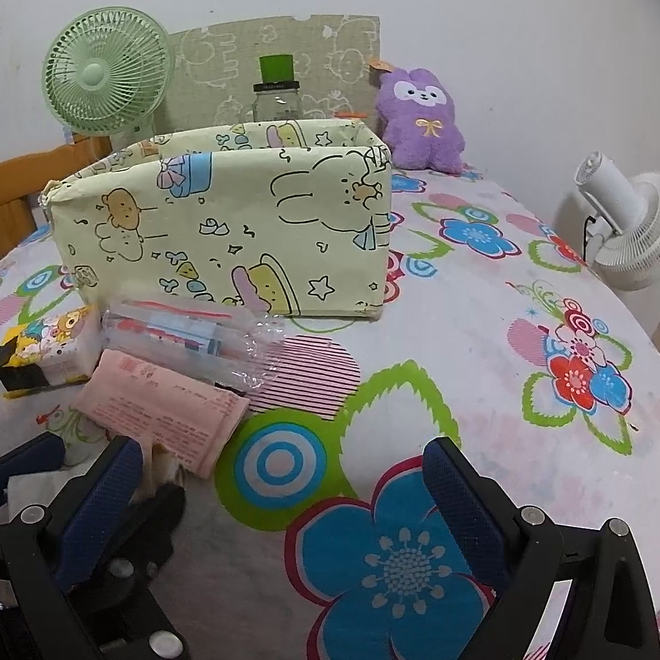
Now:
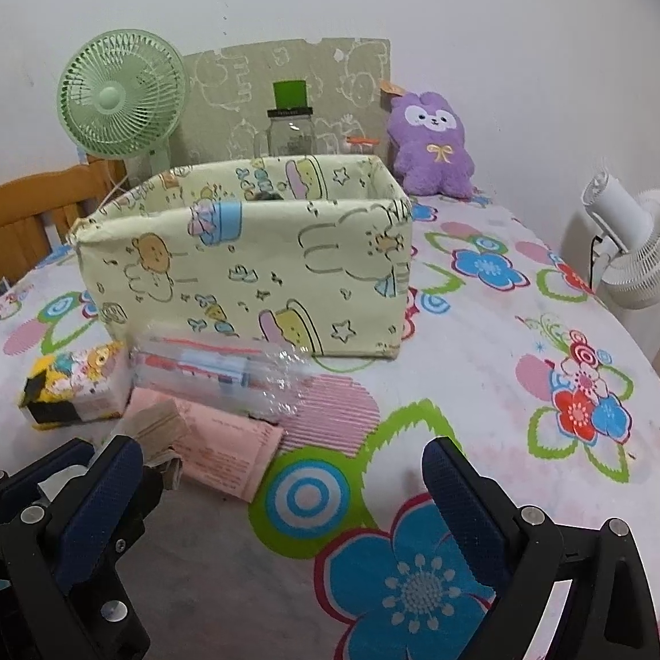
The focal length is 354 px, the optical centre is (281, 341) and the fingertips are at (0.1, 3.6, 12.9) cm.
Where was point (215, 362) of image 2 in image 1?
[184, 327]
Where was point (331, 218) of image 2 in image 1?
[304, 165]
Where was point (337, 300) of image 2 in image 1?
[314, 254]
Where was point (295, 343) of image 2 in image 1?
[271, 302]
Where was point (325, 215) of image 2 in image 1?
[297, 161]
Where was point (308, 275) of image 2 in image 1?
[282, 226]
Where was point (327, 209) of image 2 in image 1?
[300, 156]
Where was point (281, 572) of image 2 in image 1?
[247, 545]
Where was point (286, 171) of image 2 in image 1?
[266, 136]
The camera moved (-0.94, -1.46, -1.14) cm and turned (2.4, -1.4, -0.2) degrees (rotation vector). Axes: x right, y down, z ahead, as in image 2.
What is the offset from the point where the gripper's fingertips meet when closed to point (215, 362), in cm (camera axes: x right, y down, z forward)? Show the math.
Same point in image 1: (184, 327)
Lens distortion: small
Without the rotation = (184, 327) rotated by (-2.4, 1.4, 0.2) degrees = (193, 342)
Shift in x = 193 - 215 = -22 px
Pixels from centre = 193 - 281 = -88 px
Depth = (focal length · move right - pixels from centre · move ahead) / shift = (354 · (-0.94) - (-88) · (-1.14)) / (-22) = (-332.76 - 100.32) / (-22) = -433.08 / (-22) = 19.7 cm
Right of the camera = (x - centre x) · depth / focal length = (215 - 281) · 19.7 / 354 = -3.7 cm
Down from the camera = (y - centre y) · depth / focal length = (362 - 341) · 19.7 / 354 = 1.2 cm
Offset = (right, down, depth) - fingertips = (-3.7, 1.2, 19.7) - (0.1, 3.6, 12.9) = (-3.8, -2.4, 6.8) cm
Between the fingers? no
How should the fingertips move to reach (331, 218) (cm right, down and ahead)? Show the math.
Same point in image 1: (304, 165)
Lens distortion: too large to triangulate
Depth ≈ 15.7 cm
Right of the camera ≈ 2.3 cm
Down from the camera ≈ -5.7 cm
Offset = (right, down, depth) - fingertips = (2.3, -5.7, 15.7) - (0.1, 3.6, 12.9) = (2.2, -9.3, 2.8) cm
Between the fingers? no
